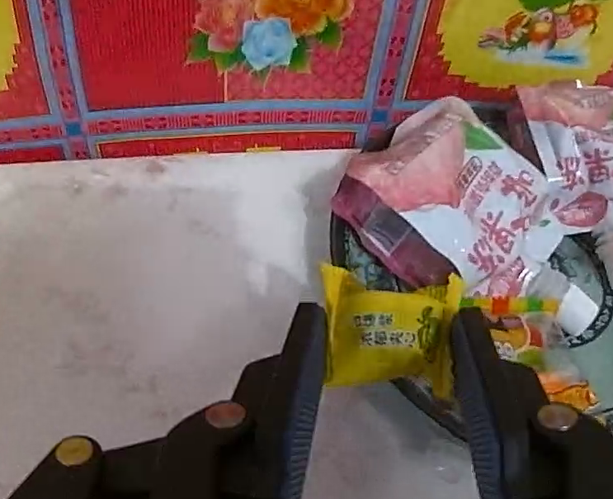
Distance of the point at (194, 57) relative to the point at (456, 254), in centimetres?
13.2 cm
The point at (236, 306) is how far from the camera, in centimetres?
17.3 cm
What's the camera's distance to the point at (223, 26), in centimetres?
18.5 cm
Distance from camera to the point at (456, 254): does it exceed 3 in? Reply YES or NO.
YES
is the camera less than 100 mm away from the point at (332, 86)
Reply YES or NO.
NO
